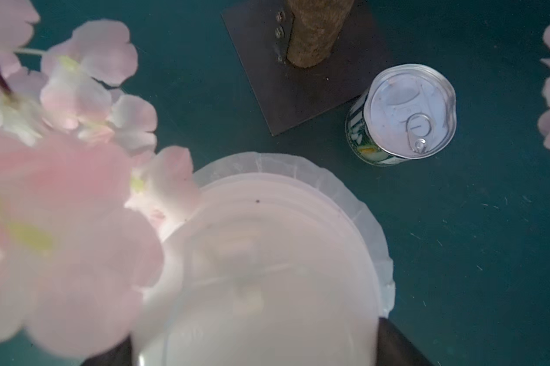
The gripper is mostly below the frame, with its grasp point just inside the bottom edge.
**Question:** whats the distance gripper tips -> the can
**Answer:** 22.2 cm

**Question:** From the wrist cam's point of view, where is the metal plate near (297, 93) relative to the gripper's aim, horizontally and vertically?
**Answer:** right 5.3 cm, then up 2.7 cm

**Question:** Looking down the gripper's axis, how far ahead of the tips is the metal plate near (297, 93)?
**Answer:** 25.5 cm

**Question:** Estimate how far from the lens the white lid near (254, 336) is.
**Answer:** 8.6 cm

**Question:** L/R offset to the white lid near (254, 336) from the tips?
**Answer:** right 0.2 cm

